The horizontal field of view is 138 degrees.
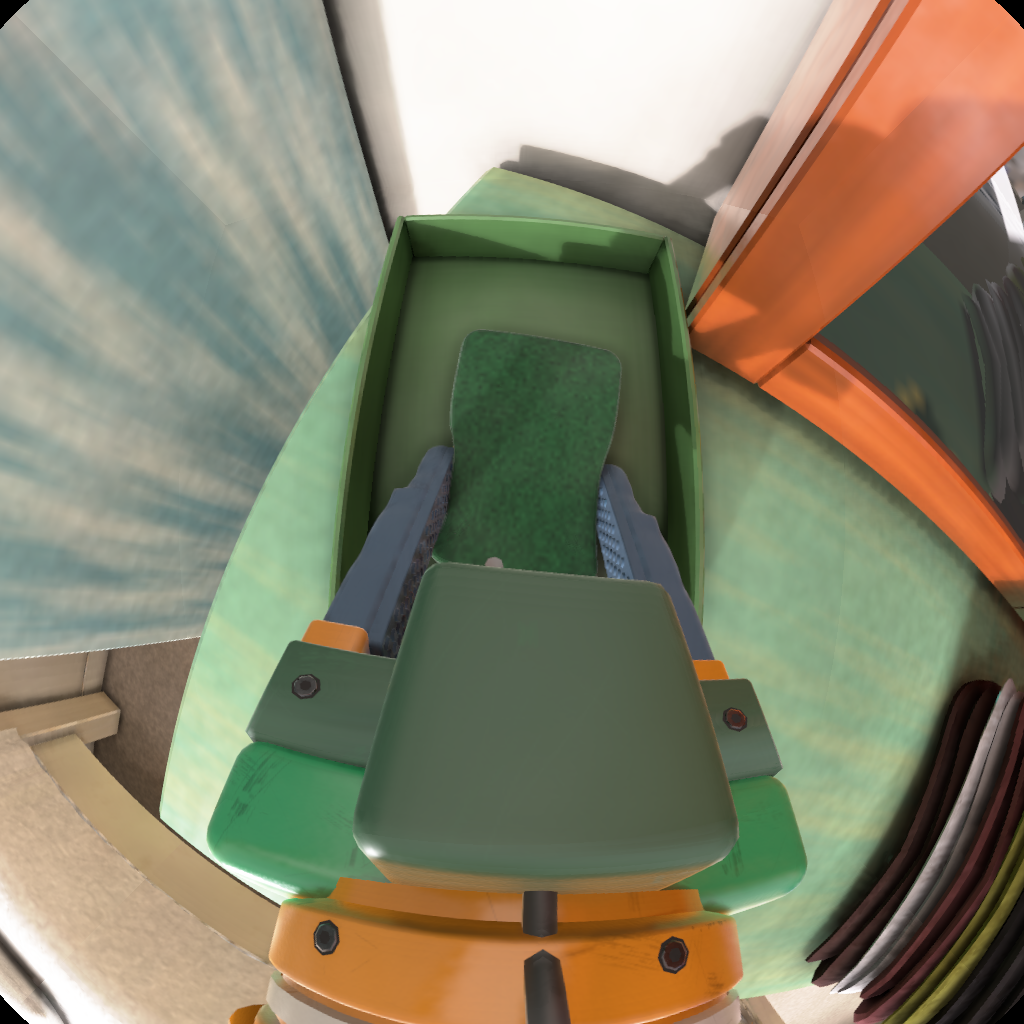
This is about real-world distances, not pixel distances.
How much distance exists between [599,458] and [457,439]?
0.053m

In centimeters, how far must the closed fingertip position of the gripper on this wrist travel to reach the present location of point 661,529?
6.7

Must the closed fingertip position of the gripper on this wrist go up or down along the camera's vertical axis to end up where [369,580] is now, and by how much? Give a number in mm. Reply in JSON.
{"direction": "down", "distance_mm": 31}

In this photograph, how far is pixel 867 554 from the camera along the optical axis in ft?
0.617

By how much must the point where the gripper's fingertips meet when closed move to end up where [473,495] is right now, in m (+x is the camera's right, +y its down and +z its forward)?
(-0.019, 0.009, -0.019)

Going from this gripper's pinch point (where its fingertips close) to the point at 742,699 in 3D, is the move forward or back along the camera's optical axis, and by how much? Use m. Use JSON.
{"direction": "back", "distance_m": 0.108}

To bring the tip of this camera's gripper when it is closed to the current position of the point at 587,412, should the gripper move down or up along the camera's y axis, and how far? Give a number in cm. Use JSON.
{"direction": "up", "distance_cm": 2.2}

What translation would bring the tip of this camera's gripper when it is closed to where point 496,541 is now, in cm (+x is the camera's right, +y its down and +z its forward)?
(-1.1, 2.5, -2.1)

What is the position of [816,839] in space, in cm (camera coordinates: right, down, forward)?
(19.0, 20.4, 15.9)

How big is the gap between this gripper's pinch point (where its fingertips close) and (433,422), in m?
0.051

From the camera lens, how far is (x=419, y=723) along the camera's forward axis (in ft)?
0.104

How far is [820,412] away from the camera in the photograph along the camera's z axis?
167 millimetres

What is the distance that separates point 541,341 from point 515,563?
3.44 inches

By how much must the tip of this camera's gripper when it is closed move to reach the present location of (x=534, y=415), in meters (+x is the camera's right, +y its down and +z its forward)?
(0.003, -0.021, -0.013)

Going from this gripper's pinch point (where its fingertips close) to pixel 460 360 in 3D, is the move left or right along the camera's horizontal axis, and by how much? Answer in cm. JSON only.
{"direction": "left", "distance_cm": 2.5}

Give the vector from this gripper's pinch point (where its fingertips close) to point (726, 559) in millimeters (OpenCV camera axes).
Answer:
(98, 38, 17)

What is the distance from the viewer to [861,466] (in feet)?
0.645

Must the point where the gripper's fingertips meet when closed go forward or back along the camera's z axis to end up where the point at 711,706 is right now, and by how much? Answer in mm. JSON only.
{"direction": "back", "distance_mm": 109}

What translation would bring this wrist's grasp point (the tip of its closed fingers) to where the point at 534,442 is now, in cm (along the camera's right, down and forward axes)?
(0.3, -1.0, -1.5)
